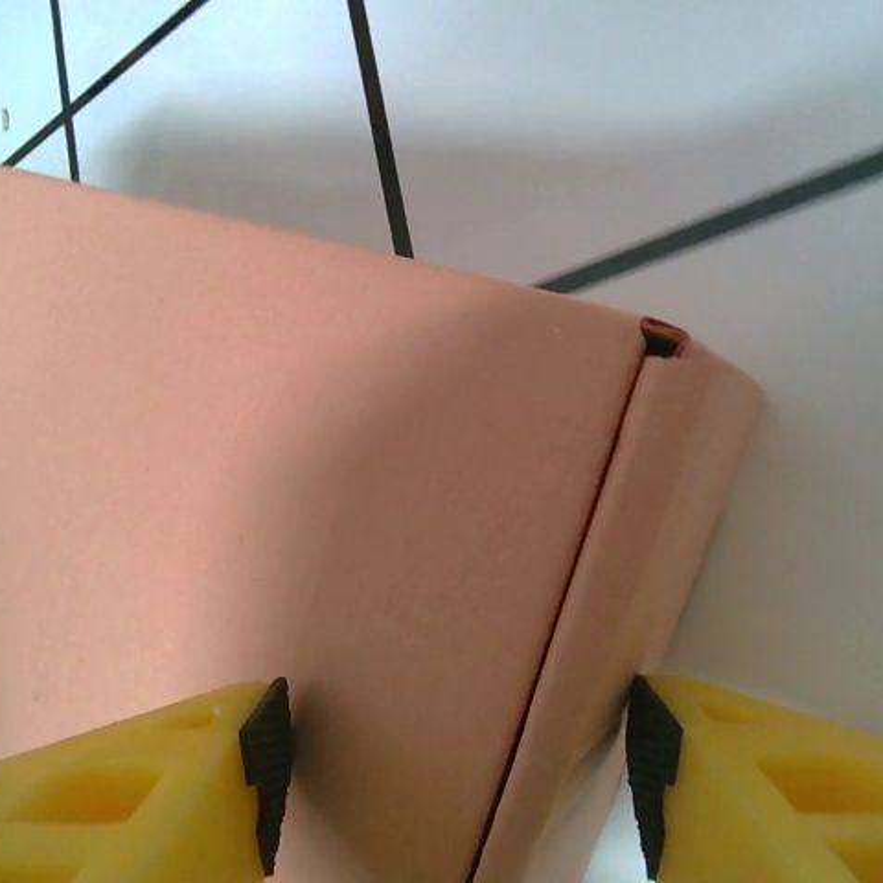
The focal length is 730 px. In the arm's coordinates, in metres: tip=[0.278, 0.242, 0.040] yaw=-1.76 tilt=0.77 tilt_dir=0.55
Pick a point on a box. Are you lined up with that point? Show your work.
Box: pixel (258, 479)
Where the gripper would land if lowered vertically: (459, 717)
Error right in the picture ≈ -0.025 m
Error up in the picture ≈ 0.032 m
Picture right, in the arm's axes = (cos(yaw), sin(yaw)) = (cos(-1.76), sin(-1.76)) = (-0.188, -0.982)
Picture up, in the arm's axes = (-sin(yaw), cos(yaw)) = (0.982, -0.188)
Move = error right · picture right + error up · picture up = -0.025 · (-0.188, -0.982) + 0.032 · (0.982, -0.188) = (0.036, 0.019) m
New position = tip + move = (0.278, 0.242) + (0.036, 0.019) = (0.314, 0.261) m
Distance to move = √(0.036² + 0.019²) = 0.041 m
Lined up (within 0.02 m)? 0.041 ≥ 0.02, so no
